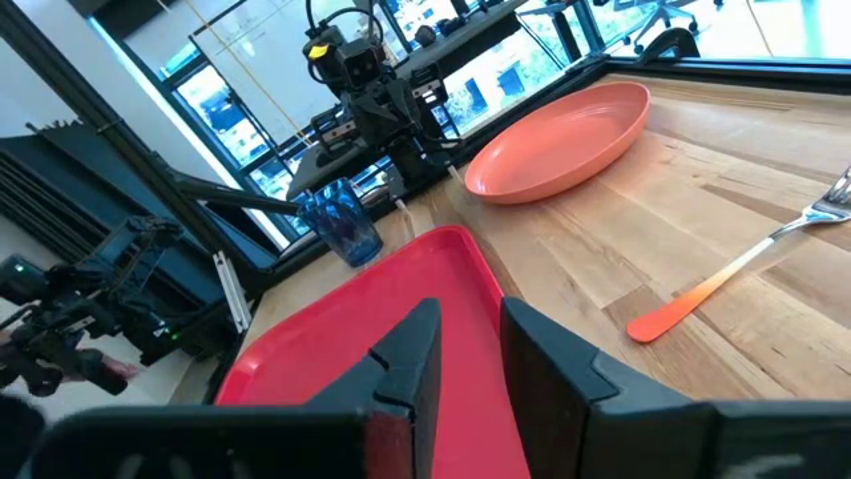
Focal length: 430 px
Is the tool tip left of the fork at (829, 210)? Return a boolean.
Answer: true
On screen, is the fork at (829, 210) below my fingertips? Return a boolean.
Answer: false
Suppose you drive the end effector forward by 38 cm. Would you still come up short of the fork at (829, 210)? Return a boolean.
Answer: false
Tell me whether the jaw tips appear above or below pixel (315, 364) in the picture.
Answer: above
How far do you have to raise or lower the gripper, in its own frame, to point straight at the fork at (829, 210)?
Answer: down 2.5 cm
